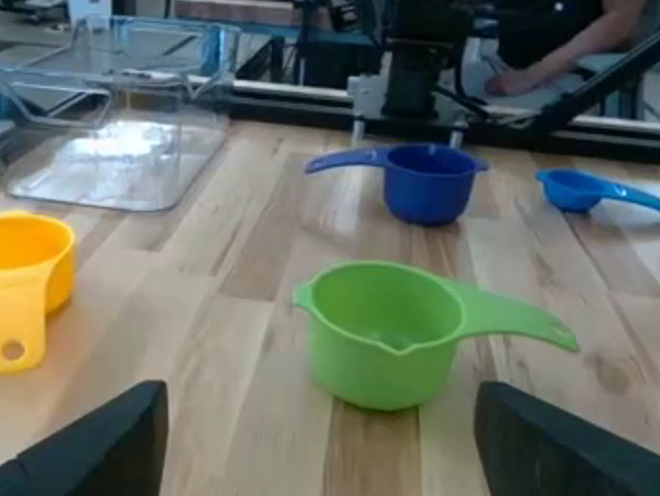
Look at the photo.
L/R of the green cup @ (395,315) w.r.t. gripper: Right
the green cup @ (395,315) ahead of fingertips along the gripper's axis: 23.0 cm
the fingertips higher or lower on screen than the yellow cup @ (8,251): Lower
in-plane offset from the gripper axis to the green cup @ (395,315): 5.7 cm right; 7.0 cm down
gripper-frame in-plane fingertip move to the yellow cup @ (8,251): 17.6 cm left; 4.6 cm down
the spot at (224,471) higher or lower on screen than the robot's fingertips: Lower
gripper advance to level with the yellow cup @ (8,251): 27.5 cm
